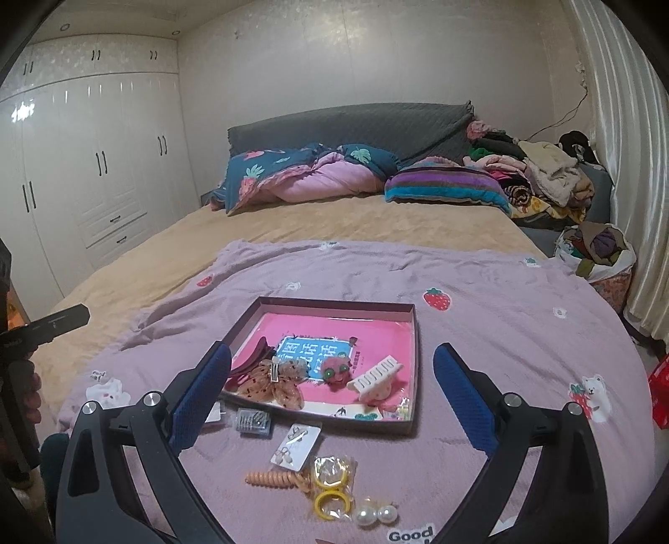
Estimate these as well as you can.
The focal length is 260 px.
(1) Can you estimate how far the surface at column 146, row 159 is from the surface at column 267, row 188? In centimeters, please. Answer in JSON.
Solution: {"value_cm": 176}
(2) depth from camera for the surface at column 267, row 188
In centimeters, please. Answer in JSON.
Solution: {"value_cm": 129}
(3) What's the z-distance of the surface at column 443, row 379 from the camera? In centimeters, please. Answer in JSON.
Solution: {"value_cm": 10}
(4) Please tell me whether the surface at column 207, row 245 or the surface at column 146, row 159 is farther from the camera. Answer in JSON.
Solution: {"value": "surface at column 146, row 159"}
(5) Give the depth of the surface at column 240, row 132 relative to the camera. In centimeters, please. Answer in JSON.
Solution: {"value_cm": 206}
